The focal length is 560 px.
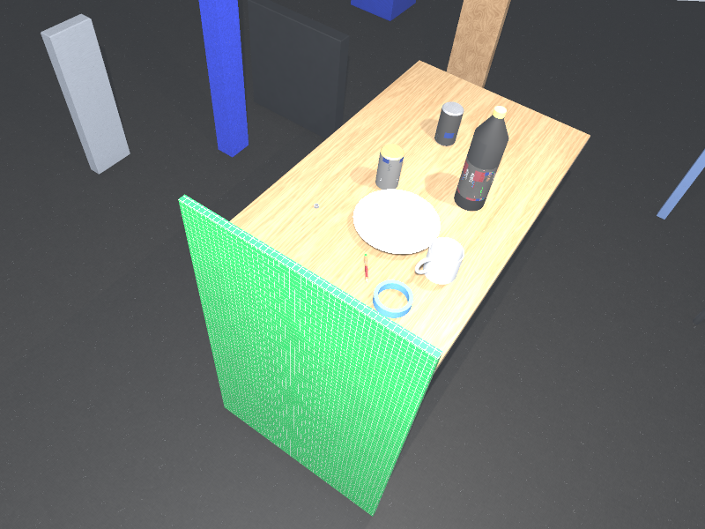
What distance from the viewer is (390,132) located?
5.818 feet

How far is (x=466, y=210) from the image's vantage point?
5.206 feet

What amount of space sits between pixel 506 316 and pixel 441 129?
3.663 ft

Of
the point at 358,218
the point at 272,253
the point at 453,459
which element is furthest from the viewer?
the point at 453,459

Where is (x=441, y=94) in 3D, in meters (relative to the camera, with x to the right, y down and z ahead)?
(0.305, -0.579, 1.923)

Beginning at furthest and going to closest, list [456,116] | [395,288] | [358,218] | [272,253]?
1. [456,116]
2. [358,218]
3. [395,288]
4. [272,253]

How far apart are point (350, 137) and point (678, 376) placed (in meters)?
1.774

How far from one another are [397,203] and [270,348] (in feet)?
1.745

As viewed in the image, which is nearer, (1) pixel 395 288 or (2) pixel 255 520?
(1) pixel 395 288

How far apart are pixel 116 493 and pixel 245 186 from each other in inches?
60.90

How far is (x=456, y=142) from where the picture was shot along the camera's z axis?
1771mm

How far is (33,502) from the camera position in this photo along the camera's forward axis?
1887 millimetres

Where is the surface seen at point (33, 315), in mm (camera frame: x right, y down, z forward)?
(-1318, 209, 2325)

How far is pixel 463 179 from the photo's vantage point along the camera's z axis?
1.531 meters

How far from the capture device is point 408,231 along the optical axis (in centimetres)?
151.3

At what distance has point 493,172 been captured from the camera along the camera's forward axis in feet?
4.870

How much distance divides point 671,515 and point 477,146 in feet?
5.212

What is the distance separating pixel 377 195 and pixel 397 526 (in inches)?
45.55

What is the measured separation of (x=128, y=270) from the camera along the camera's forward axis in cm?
250.5

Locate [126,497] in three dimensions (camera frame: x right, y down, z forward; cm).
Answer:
(-77.1, 79.5, 192.0)

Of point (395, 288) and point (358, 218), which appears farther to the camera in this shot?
point (358, 218)

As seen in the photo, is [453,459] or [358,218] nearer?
[358,218]

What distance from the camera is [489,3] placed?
259.7 cm
